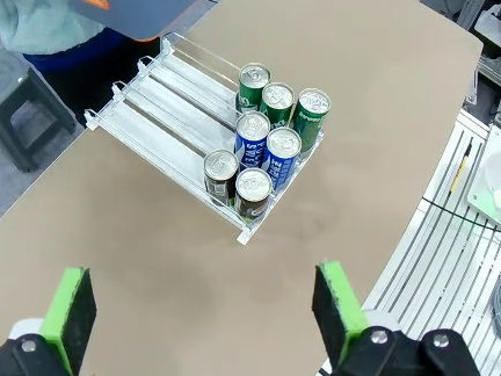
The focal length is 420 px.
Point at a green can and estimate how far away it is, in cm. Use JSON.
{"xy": [312, 107], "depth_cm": 62.3}
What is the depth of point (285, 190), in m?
0.709
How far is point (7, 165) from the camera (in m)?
1.774
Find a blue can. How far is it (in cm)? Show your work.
Location: (284, 142)
Endpoints: (266, 156), (296, 161)
Span in pixels = sqrt((296 - 266)^2 + (161 - 156)^2) = 30 px
Actual span ≈ 4.4 cm
Depth = focal length * actual span / span in pixels = 420 * 4.4 / 30 = 61.6 cm
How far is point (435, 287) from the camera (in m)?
0.743
